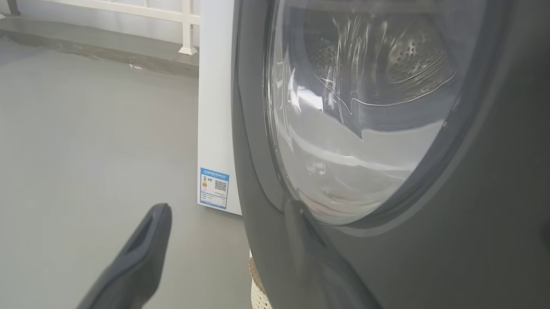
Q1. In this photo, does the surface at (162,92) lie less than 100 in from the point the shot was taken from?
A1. yep

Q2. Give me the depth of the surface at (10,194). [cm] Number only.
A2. 59.2

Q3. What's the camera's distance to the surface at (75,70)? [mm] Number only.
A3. 1139

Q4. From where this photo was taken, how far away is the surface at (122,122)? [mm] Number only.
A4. 898

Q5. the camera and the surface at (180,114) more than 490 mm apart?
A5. yep

